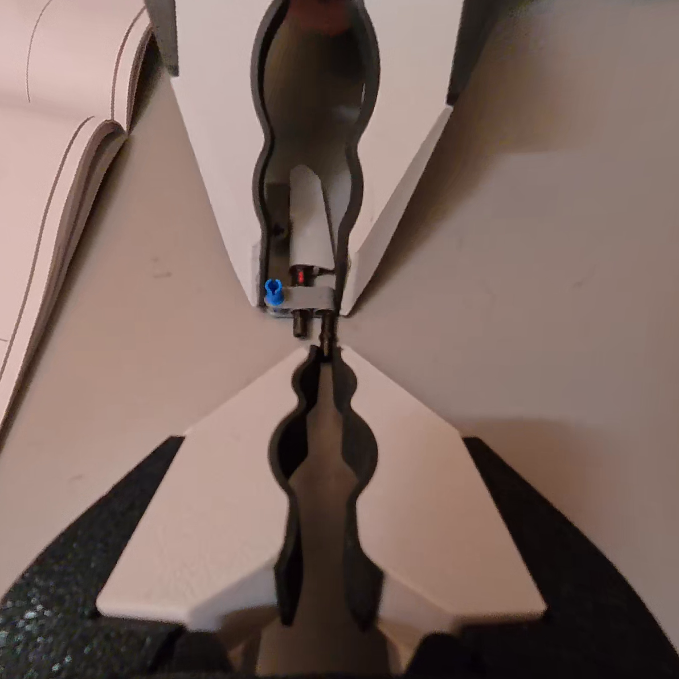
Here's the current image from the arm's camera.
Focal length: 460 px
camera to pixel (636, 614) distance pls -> 6.1 cm
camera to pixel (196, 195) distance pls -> 17.8 cm
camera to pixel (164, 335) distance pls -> 15.8 cm
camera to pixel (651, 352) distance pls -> 15.7 cm
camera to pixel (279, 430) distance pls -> 9.6 cm
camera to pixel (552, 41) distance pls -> 20.5 cm
